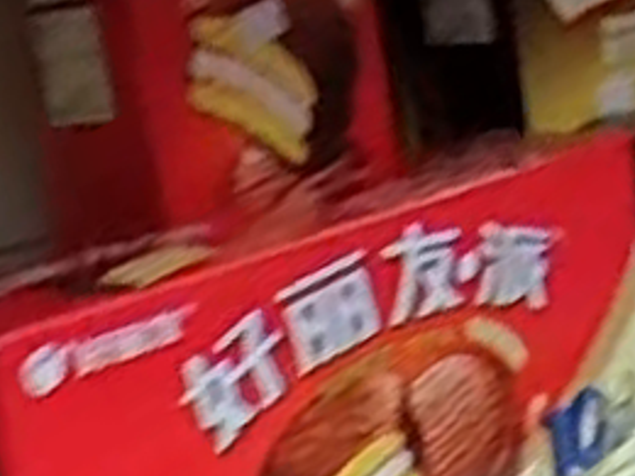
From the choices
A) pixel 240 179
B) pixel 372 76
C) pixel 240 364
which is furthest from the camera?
pixel 372 76

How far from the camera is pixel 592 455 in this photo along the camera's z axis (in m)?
0.522

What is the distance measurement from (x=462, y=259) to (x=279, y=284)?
73 mm

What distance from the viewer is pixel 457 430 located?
46.1 cm

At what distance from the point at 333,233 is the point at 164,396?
6.8 centimetres

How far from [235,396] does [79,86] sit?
13.9cm

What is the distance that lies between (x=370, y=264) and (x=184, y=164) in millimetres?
82

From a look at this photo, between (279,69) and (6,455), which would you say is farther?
(279,69)

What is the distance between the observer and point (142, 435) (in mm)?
391

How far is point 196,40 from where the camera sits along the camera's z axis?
0.499 m

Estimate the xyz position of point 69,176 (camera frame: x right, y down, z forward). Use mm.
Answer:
(-78, -19, 510)

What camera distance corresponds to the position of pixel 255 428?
0.411 m

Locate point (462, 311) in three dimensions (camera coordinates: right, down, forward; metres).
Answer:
(0.042, 0.021, 0.459)

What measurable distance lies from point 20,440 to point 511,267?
17.3 centimetres

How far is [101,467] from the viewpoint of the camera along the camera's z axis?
38.3cm

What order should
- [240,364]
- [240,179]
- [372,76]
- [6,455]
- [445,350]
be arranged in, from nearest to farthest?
[6,455], [240,364], [445,350], [240,179], [372,76]

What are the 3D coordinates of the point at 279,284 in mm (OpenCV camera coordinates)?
(-10, 12, 415)

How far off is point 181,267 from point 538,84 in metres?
0.241

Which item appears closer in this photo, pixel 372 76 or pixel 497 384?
pixel 497 384

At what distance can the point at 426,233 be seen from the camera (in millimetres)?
449

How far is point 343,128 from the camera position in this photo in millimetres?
550

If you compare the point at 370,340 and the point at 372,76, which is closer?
the point at 370,340

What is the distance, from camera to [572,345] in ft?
1.658
